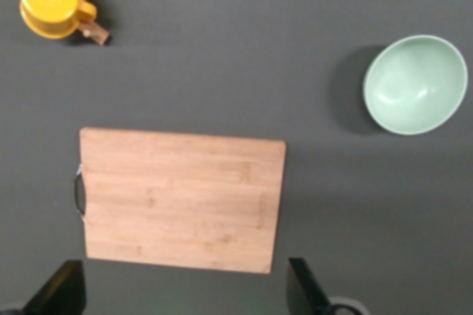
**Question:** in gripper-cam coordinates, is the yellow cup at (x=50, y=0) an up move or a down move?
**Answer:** up

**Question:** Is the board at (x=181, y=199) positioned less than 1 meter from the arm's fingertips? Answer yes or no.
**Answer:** yes

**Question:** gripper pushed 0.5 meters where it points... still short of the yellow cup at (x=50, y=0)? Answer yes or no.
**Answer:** no

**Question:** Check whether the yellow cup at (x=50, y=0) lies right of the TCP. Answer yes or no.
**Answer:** no

